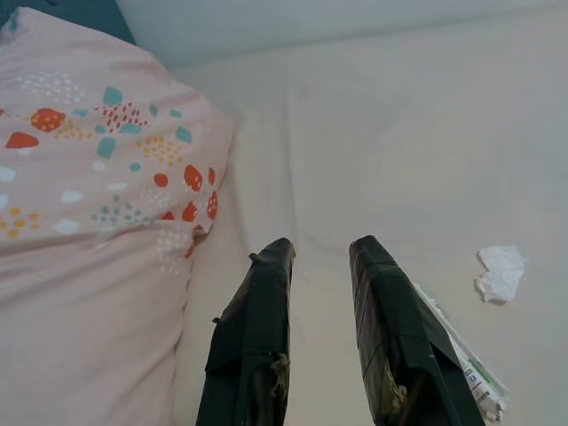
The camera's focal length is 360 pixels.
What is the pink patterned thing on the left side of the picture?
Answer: Pink fabric bedding
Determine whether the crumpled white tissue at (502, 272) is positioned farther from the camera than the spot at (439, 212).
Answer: No
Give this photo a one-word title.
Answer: Bedtime
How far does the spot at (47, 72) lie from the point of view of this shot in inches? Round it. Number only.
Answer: 17
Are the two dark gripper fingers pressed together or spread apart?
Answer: Spread apart
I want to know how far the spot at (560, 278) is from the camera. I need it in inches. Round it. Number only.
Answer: 14
